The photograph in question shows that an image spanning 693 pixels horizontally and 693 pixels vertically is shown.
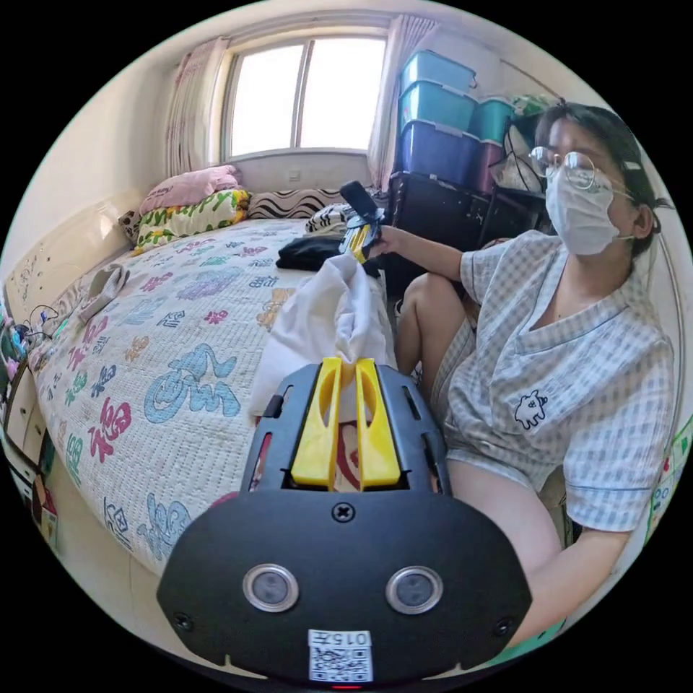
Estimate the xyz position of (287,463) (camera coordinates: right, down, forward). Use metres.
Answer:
(-0.022, 0.039, 0.064)

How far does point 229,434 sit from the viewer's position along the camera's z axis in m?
0.211

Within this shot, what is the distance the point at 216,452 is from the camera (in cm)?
19.1

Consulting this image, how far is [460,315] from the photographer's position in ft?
1.793

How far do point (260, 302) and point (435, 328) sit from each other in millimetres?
475

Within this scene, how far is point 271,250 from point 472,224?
1149 mm

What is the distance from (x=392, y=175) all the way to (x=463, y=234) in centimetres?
59.8

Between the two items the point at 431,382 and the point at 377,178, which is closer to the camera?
the point at 431,382

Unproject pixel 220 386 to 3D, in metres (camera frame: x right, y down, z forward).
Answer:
(-0.193, 0.050, 0.267)

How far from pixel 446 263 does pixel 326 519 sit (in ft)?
2.024

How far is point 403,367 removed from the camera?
0.701m

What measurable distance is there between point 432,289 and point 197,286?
68.8 cm

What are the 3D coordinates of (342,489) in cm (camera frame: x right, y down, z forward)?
(-0.6, 13.5, 17.5)

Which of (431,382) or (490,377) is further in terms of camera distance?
(431,382)

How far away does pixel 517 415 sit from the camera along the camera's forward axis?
0.938ft

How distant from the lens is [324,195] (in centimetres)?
120.0

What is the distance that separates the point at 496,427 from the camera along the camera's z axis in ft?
1.102

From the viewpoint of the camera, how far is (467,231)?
0.992m

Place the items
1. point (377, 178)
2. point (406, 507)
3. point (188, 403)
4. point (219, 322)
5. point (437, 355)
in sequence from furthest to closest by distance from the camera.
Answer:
point (377, 178) → point (437, 355) → point (219, 322) → point (188, 403) → point (406, 507)

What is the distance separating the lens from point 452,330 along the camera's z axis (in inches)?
21.43

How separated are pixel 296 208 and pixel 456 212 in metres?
1.102

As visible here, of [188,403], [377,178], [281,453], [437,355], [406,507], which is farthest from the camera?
[377,178]

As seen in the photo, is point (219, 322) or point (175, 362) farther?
point (219, 322)
